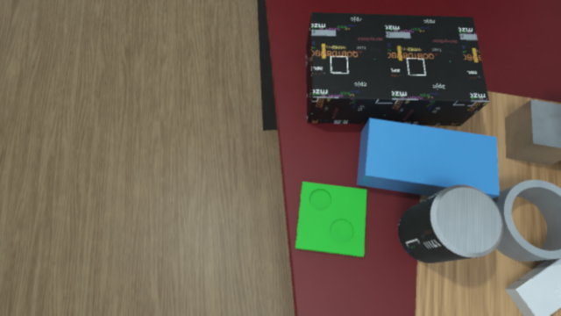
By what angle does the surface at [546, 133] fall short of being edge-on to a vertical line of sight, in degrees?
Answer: 90
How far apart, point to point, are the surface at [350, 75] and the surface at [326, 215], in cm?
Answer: 17.9
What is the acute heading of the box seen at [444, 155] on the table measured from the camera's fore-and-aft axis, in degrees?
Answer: 86
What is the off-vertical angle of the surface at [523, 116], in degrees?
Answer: 0
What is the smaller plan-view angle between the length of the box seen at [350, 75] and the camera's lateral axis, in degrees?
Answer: 1
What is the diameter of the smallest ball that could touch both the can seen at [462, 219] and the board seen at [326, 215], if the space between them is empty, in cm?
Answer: 4.3
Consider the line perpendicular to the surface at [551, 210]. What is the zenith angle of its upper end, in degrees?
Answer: 90
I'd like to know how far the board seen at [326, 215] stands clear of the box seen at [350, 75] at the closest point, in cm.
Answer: 8.8
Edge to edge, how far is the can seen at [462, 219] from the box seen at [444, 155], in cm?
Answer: 1.4
